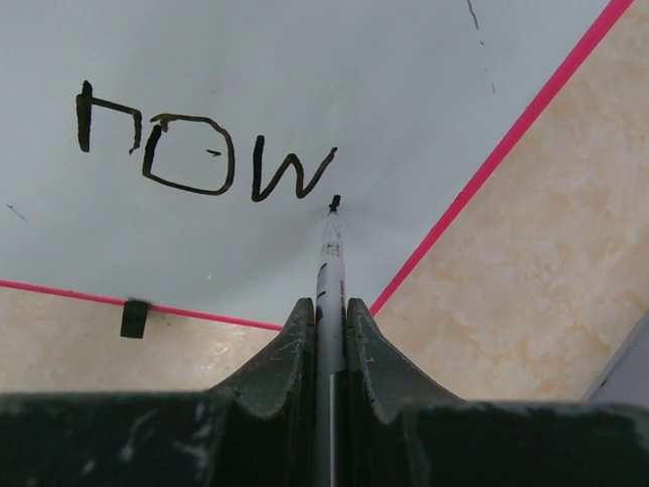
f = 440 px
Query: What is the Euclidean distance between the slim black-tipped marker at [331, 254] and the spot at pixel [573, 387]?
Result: approximately 33.4 cm
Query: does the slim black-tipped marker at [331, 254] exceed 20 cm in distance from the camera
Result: no
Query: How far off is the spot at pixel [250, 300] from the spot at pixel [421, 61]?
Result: approximately 16.5 cm
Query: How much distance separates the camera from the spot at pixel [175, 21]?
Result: approximately 13.0 cm
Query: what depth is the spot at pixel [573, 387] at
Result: approximately 37.9 cm
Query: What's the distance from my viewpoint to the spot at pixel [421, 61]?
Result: approximately 13.5 cm
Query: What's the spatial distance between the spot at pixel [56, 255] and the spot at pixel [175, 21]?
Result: approximately 15.1 cm
